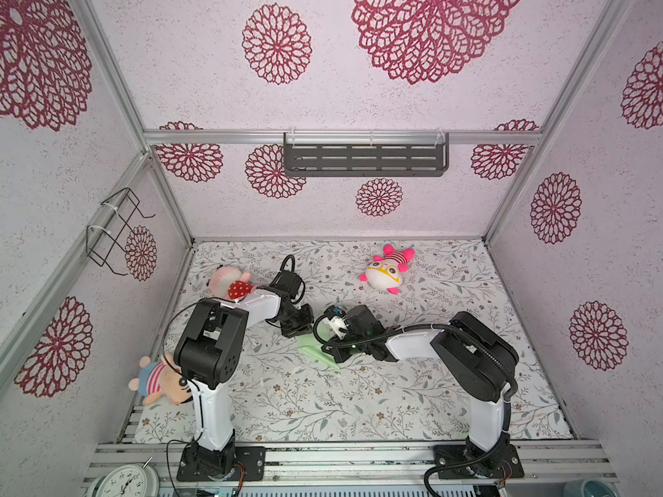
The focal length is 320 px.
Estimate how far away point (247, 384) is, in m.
0.884
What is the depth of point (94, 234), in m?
0.733
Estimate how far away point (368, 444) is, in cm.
79.0
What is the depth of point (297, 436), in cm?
79.8
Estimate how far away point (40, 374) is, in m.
0.628
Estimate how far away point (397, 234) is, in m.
1.284
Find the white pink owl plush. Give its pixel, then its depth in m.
(385, 273), 1.030 m
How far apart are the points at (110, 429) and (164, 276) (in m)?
0.481
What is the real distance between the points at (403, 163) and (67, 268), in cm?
89.0
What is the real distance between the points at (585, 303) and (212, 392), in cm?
93.1
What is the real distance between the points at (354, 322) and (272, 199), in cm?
58.1
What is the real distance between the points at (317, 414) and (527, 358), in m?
0.638
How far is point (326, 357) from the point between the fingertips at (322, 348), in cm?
3.4
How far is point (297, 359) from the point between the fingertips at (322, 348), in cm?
8.0
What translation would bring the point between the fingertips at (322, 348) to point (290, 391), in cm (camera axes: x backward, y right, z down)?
7.5, -8.8, 9.9
